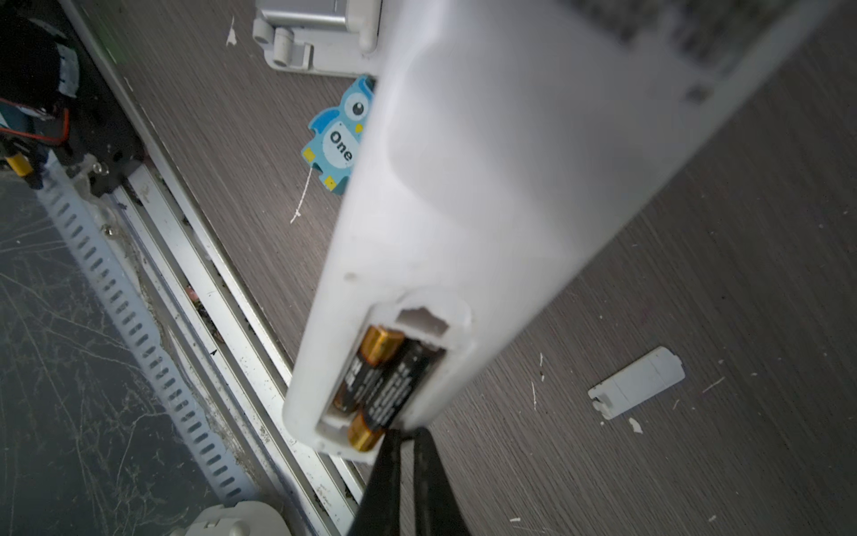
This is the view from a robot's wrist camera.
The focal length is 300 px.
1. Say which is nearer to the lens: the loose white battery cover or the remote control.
remote control
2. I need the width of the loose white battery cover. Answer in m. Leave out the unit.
0.026
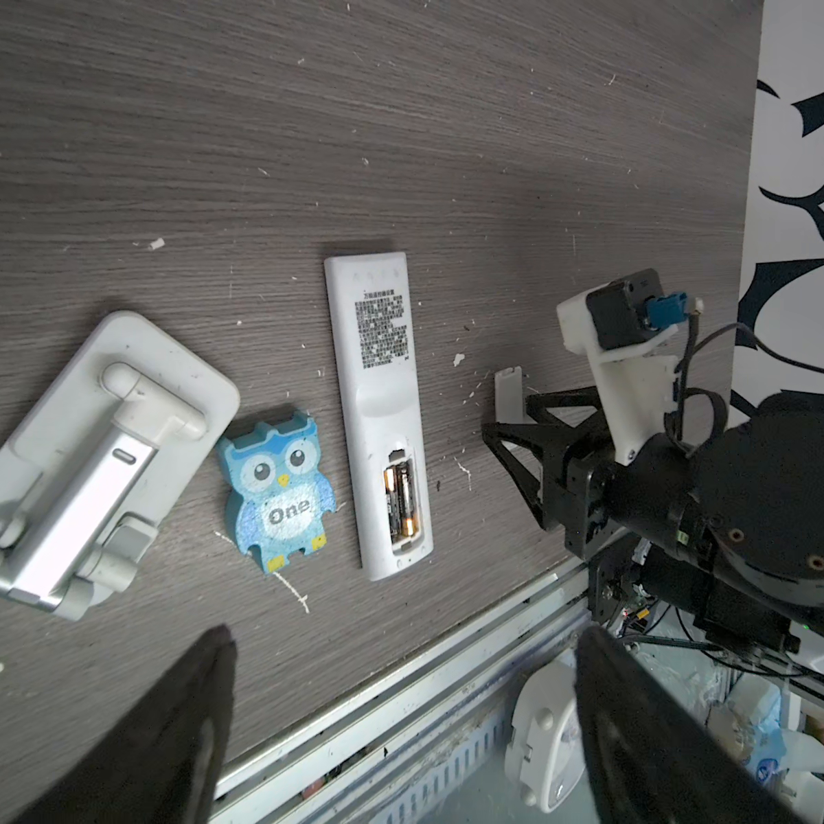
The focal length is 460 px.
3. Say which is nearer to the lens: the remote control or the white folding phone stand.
white folding phone stand
